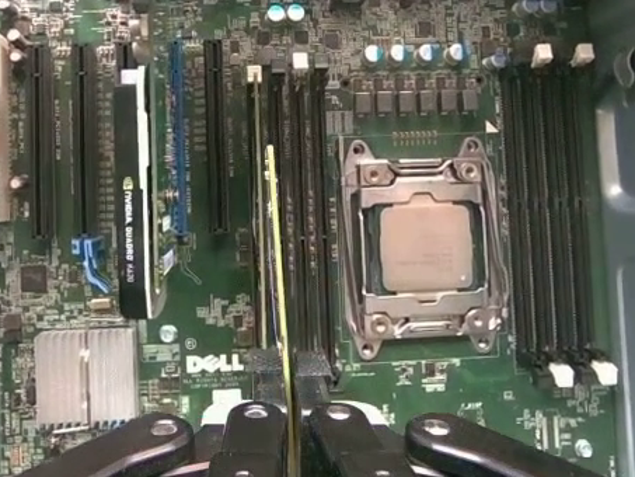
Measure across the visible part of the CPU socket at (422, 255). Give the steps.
Actual span ≈ 8.3 cm
Edges: (416, 159), (428, 337)
Apparent span = sqrt((428 - 416)^2 + (337 - 159)^2) = 178 px
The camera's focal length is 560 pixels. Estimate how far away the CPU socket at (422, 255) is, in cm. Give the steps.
Depth = focal length * actual span / apparent span = 560 * 8.3 / 178 = 26.1 cm
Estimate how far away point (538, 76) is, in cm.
26.7
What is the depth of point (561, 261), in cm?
26.5
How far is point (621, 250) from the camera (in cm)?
25.7
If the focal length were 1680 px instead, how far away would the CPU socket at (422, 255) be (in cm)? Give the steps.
Depth = focal length * actual span / apparent span = 1680 * 8.3 / 178 = 78.3 cm
